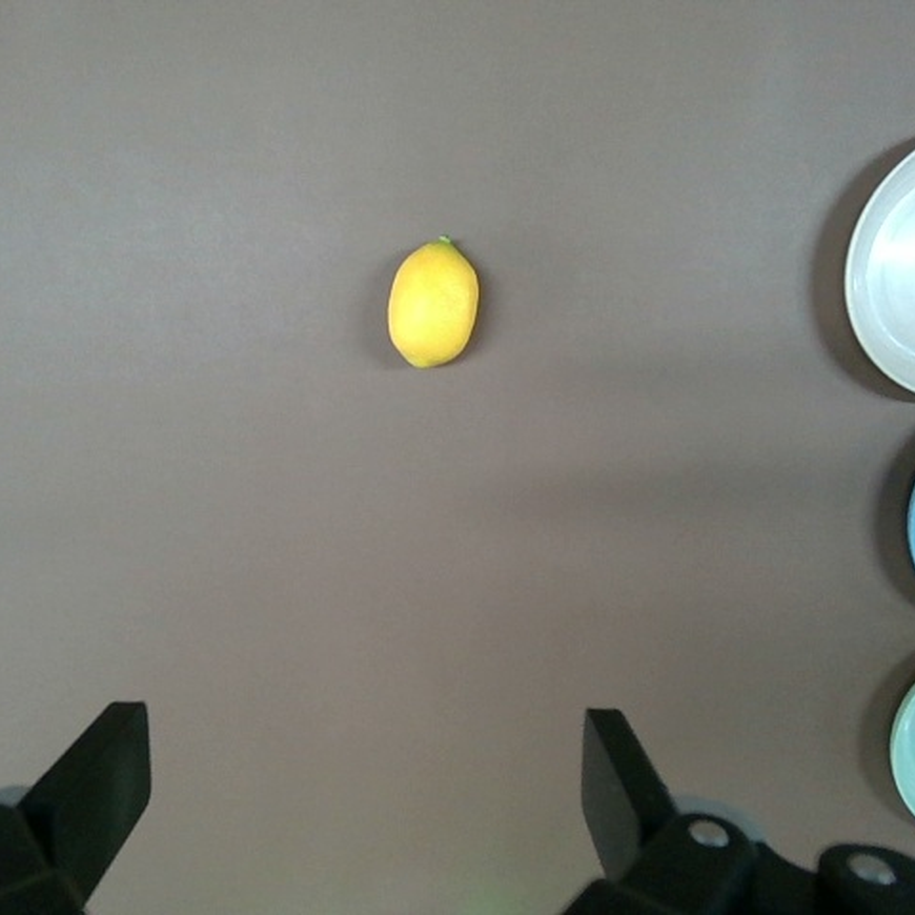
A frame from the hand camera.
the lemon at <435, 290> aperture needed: 61 mm
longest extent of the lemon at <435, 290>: 86 mm
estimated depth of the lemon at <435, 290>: 502 mm
